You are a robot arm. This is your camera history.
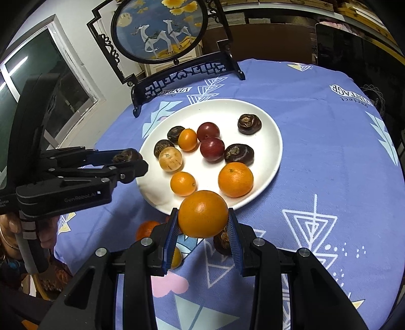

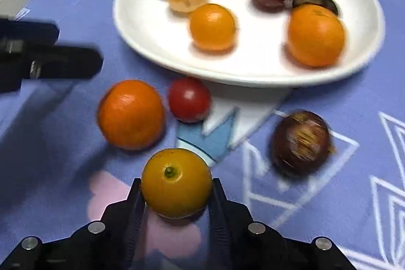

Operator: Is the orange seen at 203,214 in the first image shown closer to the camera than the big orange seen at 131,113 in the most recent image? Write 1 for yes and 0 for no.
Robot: 1
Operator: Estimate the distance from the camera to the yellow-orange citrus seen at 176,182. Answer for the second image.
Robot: 9.8 centimetres
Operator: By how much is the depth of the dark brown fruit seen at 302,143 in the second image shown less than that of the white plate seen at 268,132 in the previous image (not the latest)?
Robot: 12.7 centimetres
